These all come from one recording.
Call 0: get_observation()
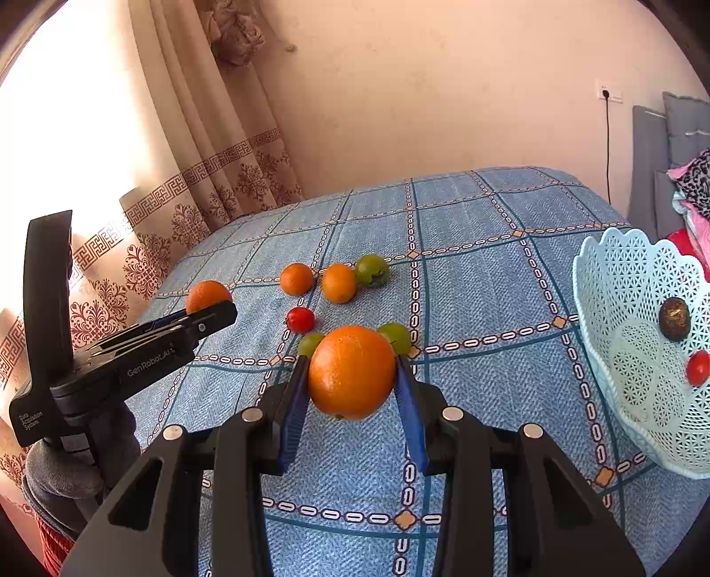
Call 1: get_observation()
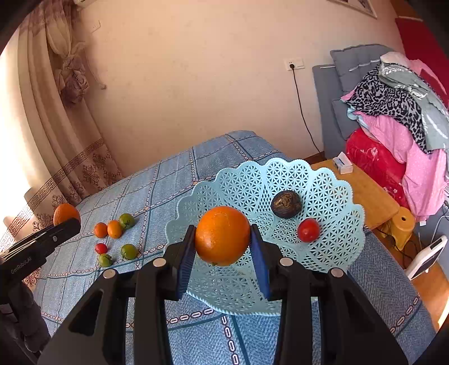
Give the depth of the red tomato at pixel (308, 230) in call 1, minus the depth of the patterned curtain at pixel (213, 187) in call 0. -48.2 cm
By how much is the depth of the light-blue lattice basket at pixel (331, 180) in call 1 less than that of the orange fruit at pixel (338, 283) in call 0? 8.0 cm
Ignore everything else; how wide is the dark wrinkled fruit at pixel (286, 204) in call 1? About 4.1 cm
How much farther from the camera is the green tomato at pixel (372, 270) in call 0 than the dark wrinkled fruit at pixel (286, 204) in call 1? 5.8 cm
